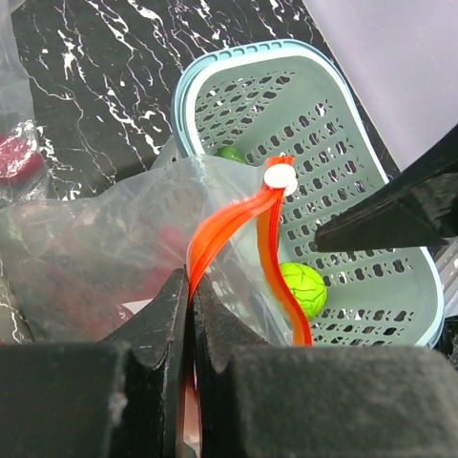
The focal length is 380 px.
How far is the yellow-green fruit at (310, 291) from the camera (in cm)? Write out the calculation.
Real size ≈ 5.9 cm
Edges: (293, 262), (321, 309)
Size in pixels = √((321 − 293)² + (309 − 262)²) = 55 px
Distance = focal length × real size ÷ size in pixels = 380 × 5.9 ÷ 55 = 40.8 cm
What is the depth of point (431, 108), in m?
0.620
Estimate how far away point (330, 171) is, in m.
0.398
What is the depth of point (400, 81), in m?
0.637
